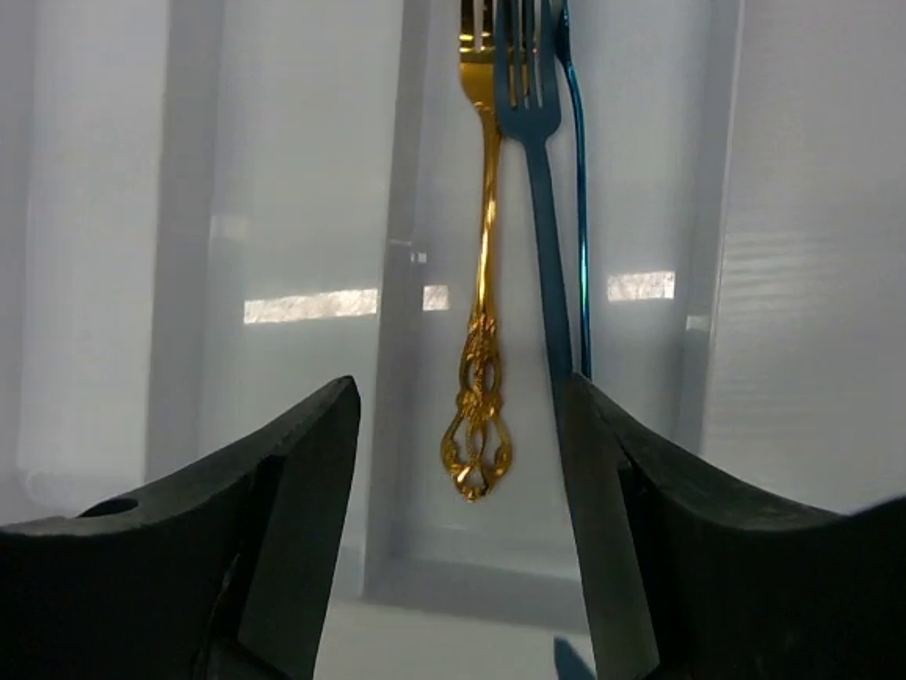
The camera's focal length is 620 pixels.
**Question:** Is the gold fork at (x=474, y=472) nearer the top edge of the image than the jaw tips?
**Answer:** Nope.

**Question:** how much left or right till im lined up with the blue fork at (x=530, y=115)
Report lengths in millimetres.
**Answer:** Best guess: 24 millimetres to the right.

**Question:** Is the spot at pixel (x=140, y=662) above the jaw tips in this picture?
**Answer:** Nope.

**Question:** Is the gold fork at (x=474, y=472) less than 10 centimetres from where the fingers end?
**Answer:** yep

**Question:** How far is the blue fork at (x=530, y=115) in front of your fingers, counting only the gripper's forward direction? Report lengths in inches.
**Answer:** About 4.4 inches along the axis.

